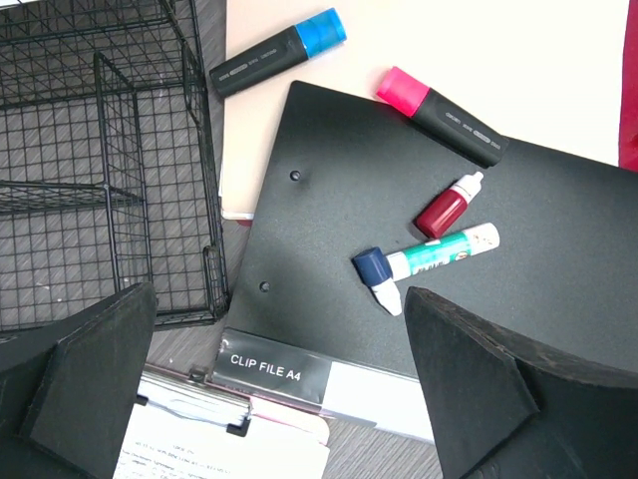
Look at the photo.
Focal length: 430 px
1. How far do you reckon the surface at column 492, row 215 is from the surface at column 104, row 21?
around 35.1 centimetres
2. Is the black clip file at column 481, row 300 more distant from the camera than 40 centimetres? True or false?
false
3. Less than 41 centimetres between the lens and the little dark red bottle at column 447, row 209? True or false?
true
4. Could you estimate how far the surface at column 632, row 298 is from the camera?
around 34.3 centimetres
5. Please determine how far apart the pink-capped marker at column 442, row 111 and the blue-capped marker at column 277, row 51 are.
around 13.0 centimetres
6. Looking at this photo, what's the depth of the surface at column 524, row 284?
around 33.7 centimetres
